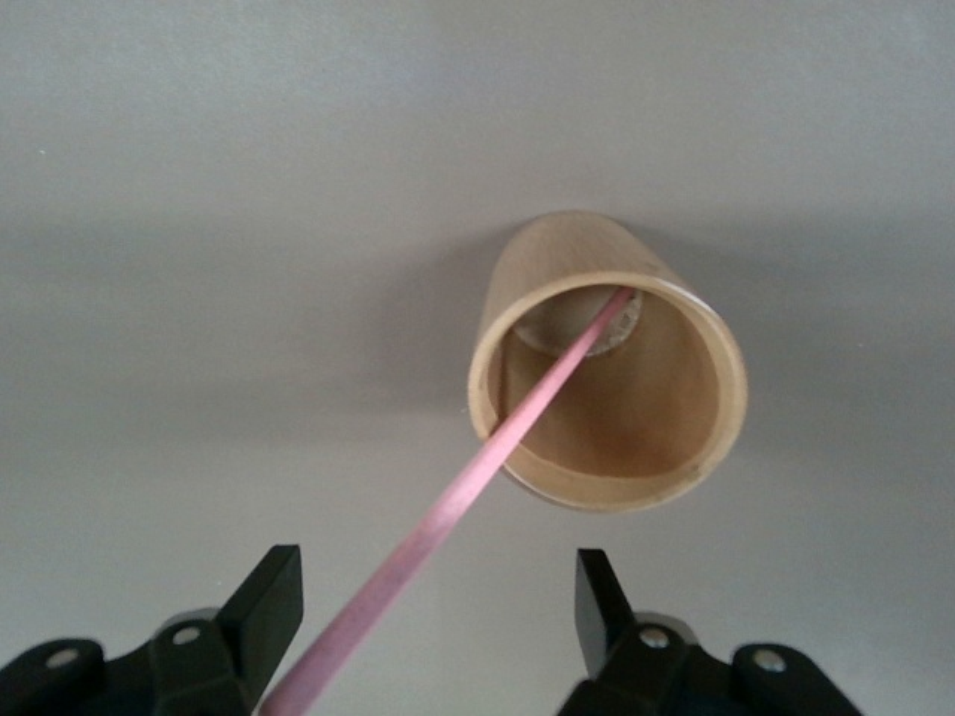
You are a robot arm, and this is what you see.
Q1. For someone standing behind the camera and facing the same way, is the pink chopstick at <449, 498> to their left or right of the tan-brown cup at <612, 373>?
A1. left

Q2. Someone says the pink chopstick at <449, 498> is farther from the camera than the tan-brown cup at <612, 373>. Are they right?
A2. no

Q3. Seen from the camera, does reaching the tan-brown cup at <612, 373> from its left put the hand between the pink chopstick at <449, 498> and the tan-brown cup at <612, 373>?
A3. yes

Q4. With y measured upward from the image's bottom edge, which of the pink chopstick at <449, 498> or the tan-brown cup at <612, 373> comes first when sorting by y descending?
A4. the tan-brown cup

Q5. Turn the image a quarter turn counterclockwise. Which of the pink chopstick at <449, 498> or the tan-brown cup at <612, 373> would then be further left?
A5. the tan-brown cup

